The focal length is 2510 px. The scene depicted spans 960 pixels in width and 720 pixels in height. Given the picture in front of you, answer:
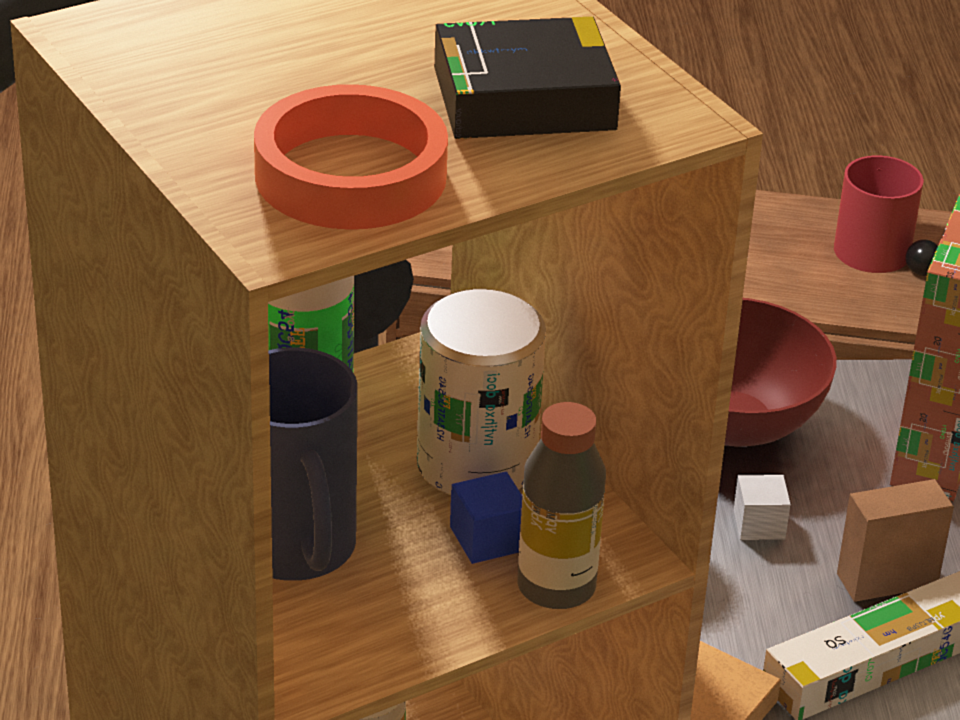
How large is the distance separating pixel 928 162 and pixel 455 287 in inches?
94.90

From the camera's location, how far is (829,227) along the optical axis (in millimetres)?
3028

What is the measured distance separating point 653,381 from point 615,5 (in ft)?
9.542

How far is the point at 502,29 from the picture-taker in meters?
1.317

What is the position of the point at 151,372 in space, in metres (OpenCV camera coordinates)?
(-0.173, 0.007, 1.325)

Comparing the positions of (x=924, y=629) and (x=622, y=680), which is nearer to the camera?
(x=622, y=680)

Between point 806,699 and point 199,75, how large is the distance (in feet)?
2.401

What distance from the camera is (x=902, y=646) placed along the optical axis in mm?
1834

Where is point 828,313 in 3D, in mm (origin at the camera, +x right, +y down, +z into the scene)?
(400, -53, 2887)

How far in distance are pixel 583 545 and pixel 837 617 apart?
1.765ft

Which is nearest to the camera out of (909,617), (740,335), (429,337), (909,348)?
(429,337)

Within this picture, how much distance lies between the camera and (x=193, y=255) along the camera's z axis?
47.99 inches

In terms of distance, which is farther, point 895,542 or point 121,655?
point 895,542

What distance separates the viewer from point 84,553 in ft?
5.034

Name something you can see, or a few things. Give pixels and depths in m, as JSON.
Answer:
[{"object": "mug", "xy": [312, 462], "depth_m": 1.389}, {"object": "can", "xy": [479, 387], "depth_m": 1.463}]

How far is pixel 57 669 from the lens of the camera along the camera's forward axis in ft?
9.725

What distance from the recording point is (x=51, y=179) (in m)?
1.377

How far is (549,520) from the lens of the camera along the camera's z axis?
55.42 inches
